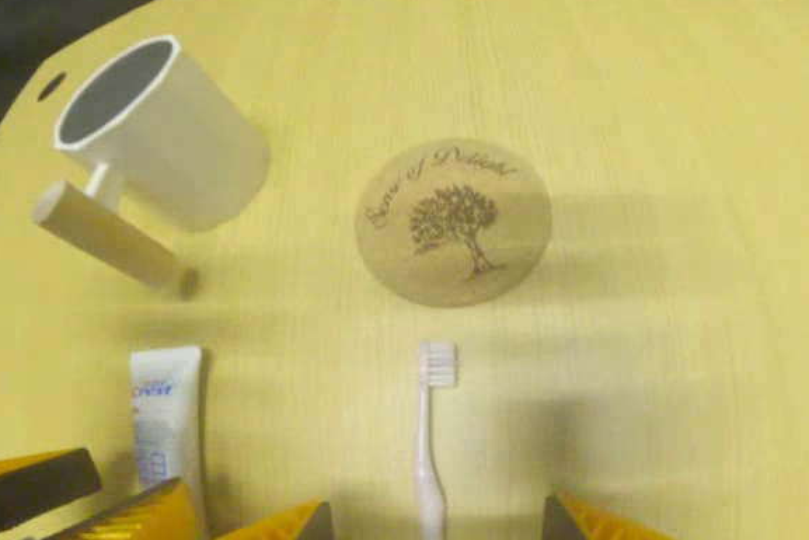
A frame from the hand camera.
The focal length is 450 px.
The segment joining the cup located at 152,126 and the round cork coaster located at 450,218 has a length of 15.1 cm.
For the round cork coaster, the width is 9.7 cm.
